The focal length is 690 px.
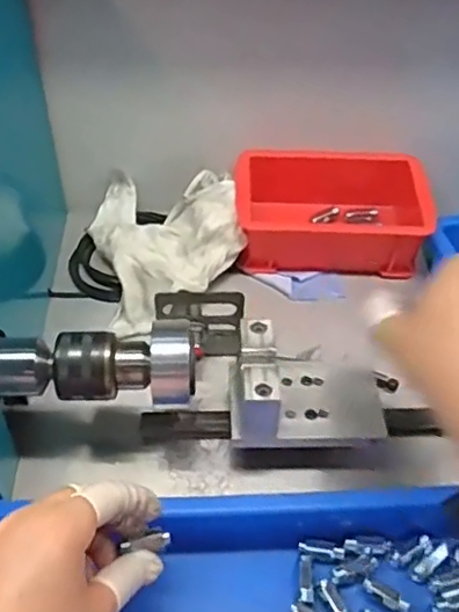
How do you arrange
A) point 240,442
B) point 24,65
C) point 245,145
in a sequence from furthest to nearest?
point 245,145 → point 24,65 → point 240,442

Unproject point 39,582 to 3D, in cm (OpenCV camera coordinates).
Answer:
(-8.4, 12.2, 29.6)

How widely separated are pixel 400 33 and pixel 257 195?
0.165 m

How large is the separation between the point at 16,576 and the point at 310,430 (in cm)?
19.4

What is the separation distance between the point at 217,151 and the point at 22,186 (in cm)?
16.8

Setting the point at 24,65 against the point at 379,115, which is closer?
the point at 24,65

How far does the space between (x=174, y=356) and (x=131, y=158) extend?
26.1 cm

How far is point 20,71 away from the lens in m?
0.507

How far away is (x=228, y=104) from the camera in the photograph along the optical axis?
55.0 cm

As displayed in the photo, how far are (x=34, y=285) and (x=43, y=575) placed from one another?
30.1 cm

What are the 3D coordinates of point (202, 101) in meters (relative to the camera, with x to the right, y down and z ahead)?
(-0.022, -0.161, 0.545)

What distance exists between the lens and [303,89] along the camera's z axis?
0.561 metres

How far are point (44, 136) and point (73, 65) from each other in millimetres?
60

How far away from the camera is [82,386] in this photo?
384mm

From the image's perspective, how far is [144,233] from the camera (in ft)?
1.832

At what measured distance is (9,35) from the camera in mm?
484

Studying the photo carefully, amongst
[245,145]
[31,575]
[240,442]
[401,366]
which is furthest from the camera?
[245,145]

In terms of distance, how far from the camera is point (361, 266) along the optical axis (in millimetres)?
547

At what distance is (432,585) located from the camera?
0.403 m

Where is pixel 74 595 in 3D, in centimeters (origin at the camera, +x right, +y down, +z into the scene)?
(-7.1, 13.2, 30.6)

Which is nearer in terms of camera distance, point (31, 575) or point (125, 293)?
point (31, 575)

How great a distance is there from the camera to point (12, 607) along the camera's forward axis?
0.951 ft

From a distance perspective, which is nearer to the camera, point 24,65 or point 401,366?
point 401,366
